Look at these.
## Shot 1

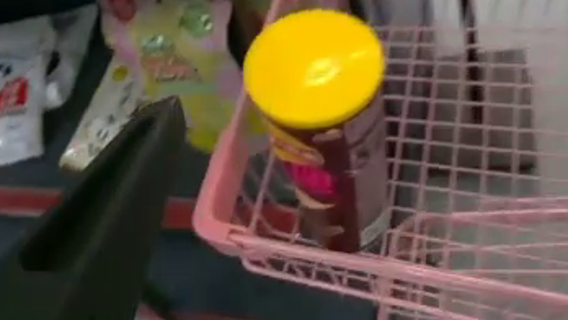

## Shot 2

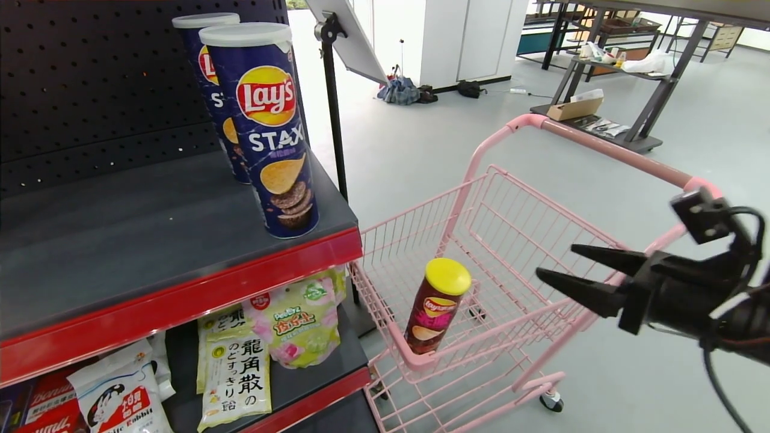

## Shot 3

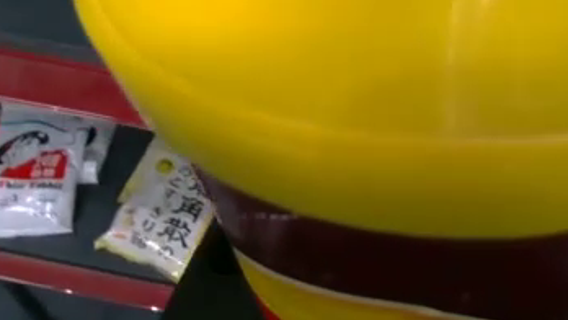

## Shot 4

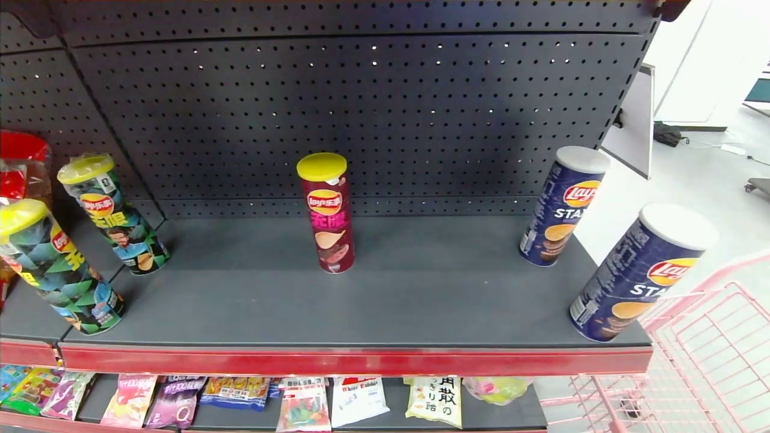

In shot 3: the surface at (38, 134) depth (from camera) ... 814 mm
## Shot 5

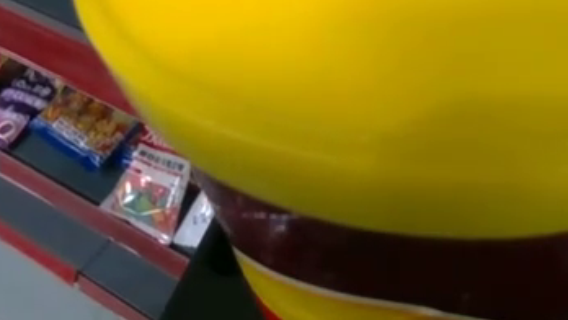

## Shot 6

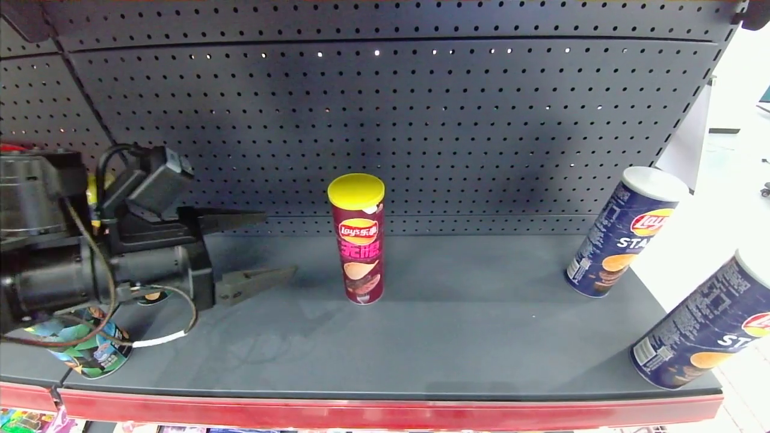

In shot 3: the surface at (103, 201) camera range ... 808 mm
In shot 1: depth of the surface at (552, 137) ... 1103 mm
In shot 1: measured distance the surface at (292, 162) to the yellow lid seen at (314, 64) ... 76 mm
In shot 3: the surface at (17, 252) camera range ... 778 mm
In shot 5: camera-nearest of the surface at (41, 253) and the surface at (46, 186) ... the surface at (46, 186)
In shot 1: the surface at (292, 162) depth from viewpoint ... 329 mm
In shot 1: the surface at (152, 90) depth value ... 621 mm
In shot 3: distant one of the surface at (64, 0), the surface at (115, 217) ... the surface at (115, 217)
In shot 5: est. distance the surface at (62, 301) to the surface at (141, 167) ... 616 mm
